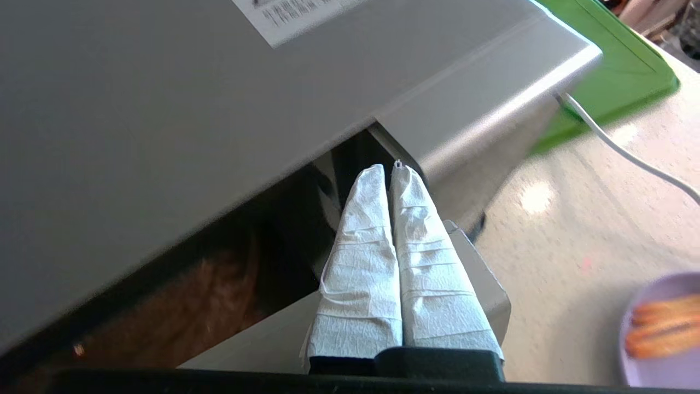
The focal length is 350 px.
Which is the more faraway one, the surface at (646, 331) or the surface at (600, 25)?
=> surface at (600, 25)
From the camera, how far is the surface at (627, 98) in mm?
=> 408
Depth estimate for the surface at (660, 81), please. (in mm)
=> 414
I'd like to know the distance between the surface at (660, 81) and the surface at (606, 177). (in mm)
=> 140
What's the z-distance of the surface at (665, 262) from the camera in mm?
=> 364
